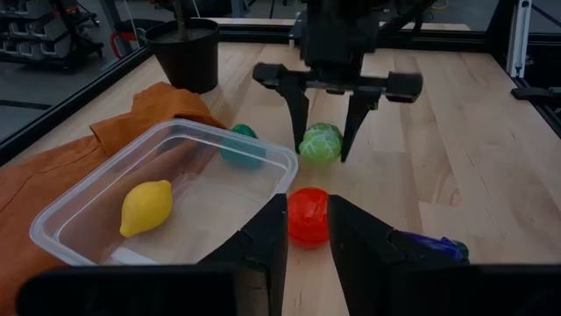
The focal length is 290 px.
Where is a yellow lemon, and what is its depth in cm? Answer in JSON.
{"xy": [145, 208], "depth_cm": 26.5}
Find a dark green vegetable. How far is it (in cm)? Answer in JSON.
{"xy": [240, 146], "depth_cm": 28.7}
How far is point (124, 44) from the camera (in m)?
2.606
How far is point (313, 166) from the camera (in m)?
0.352
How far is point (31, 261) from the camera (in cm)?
24.4
